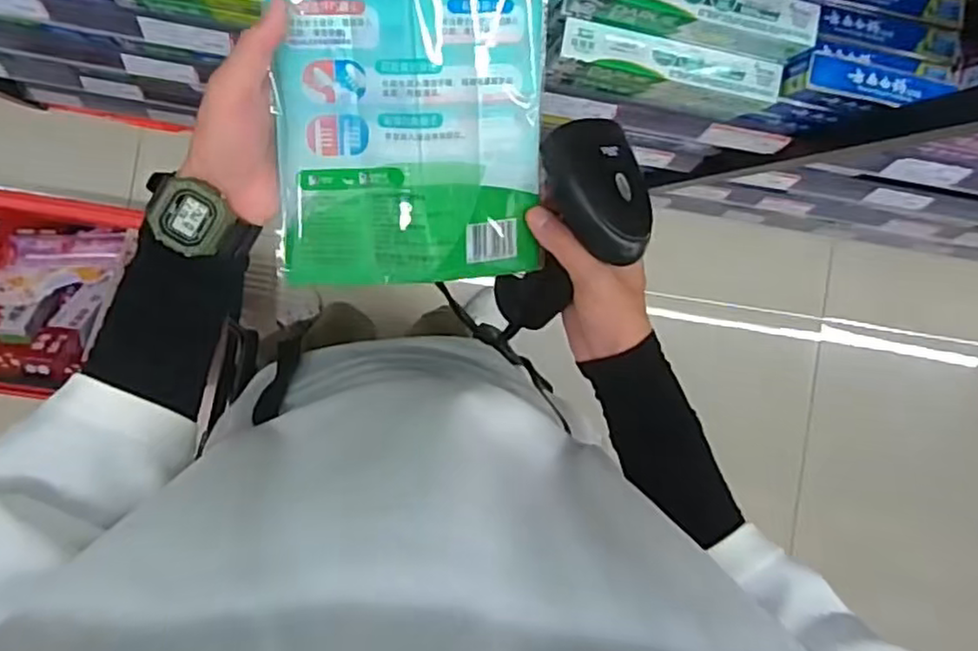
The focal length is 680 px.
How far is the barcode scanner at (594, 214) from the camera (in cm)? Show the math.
Endpoints: (608, 119), (536, 330)
Physical span ≈ 15.2 cm
Apparent span = √((608 - 536)² + (330 - 119)²) = 223 px
Distance = focal length × physical span / apparent span = 680 × 15.2 / 223 = 46.3 cm
